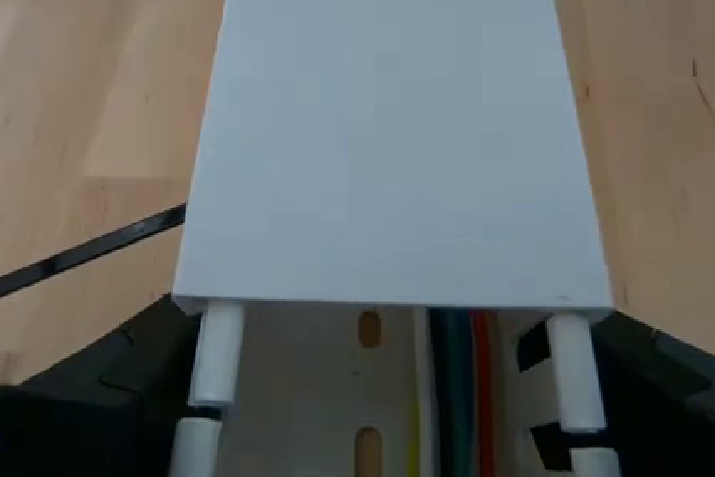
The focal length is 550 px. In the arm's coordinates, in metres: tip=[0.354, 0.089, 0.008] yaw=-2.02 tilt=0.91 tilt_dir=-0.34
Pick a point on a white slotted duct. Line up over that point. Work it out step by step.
White slotted duct: pixel (301, 402)
Where the gripper would land: (375, 292)
Error right in the picture ~ -0.018 m
Error up in the picture ~ -0.018 m
Picture right, in the arm's axes = (cos(yaw), sin(yaw)) = (cos(-2.02), sin(-2.02)) = (-0.434, -0.901)
Picture up, in the arm's axes = (-sin(yaw), cos(yaw)) = (0.901, -0.434)
Move = error right * picture right + error up * picture up = -0.018 * (-0.434, -0.901) + (-0.018) * (0.901, -0.434) = (-0.008, 0.024) m
Goal = tip + move = (0.354, 0.089) + (-0.008, 0.024) = (0.346, 0.113) m
Distance to move = sqrt((-0.008)**2 + 0.024**2) = 0.025 m
Lined up before moving (within 0.02 m)? 0.025 >= 0.02, so no
